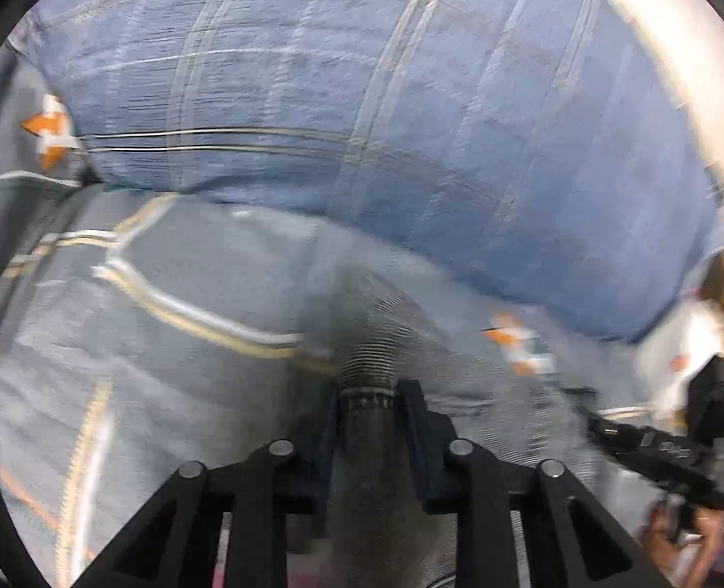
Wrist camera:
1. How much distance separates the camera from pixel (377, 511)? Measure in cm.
Approx. 8.8 cm
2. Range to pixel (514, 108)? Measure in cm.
Approx. 21.8 cm
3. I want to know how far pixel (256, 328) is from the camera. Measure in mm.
Approx. 184 mm
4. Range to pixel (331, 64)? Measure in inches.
Approx. 7.4 in
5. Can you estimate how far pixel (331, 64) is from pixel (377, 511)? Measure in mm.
Approx. 278 mm
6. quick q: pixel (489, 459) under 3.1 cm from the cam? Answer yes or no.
No
